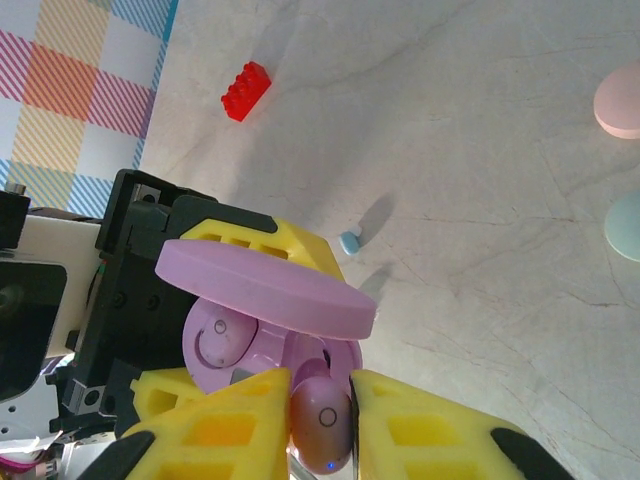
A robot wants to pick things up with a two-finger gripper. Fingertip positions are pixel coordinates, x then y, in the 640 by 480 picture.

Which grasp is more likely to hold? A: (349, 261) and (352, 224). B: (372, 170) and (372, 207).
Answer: A

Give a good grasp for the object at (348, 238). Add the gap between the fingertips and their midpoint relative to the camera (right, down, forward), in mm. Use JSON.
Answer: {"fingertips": [[338, 247], [368, 237]], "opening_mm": 34, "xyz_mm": [34, 1, 351]}

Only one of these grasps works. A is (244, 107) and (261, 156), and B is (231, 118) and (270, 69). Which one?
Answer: B

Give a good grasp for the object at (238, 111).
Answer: [[231, 122], [268, 63]]

